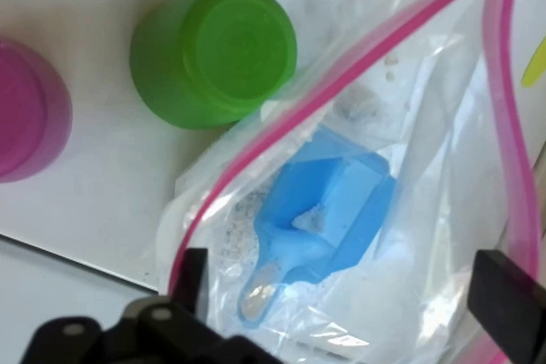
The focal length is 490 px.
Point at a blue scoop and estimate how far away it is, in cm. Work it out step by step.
Pixel: (327, 203)
Edge pixels: (259, 211), (356, 263)
Span in pixels = √((356 - 259)² + (263 - 211)²) = 110 px
True span ≈ 7.4 cm
Depth = focal length · true span / span in pixels = 490 · 7.4 / 110 = 33.0 cm
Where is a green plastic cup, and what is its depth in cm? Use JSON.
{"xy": [214, 40], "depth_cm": 20.8}
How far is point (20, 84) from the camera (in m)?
0.188
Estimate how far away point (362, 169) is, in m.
0.303
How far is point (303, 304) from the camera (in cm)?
35.9
